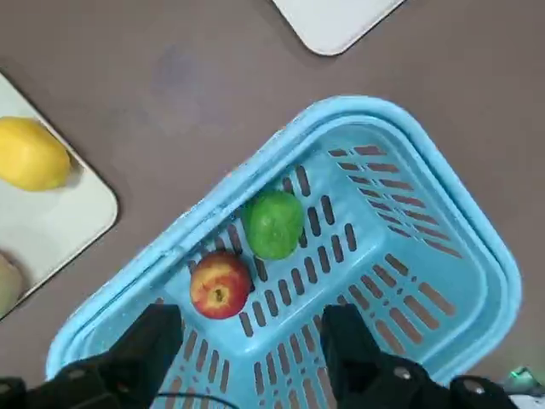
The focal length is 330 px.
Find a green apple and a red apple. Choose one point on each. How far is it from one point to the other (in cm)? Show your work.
Green apple: at (274, 223), depth ≈ 33.2 cm
Red apple: at (220, 285), depth ≈ 35.0 cm
Offset across the image ≈ 8.7 cm
Depth offset = 35.0 - 33.2 = 1.8 cm
Straight-line distance = √(offset across the image² + depth offset²) = √(8.7² + 1.8²) = 8.9 cm
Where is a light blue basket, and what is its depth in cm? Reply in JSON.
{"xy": [429, 166], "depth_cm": 22.6}
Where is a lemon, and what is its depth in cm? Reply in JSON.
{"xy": [30, 152], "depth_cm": 31.1}
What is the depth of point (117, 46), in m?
0.350
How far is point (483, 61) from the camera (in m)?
0.387
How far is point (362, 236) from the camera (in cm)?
41.6
